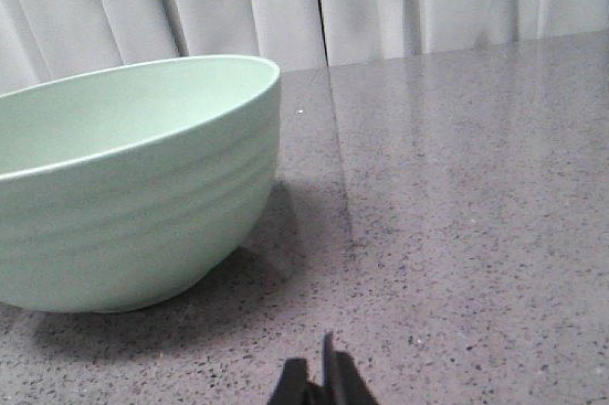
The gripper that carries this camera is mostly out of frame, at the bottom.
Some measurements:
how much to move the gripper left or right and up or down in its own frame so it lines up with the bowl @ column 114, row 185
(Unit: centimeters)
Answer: 8 centimeters left / 2 centimeters up
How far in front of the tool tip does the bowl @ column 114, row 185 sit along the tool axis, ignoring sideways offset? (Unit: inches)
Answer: Around 4 inches
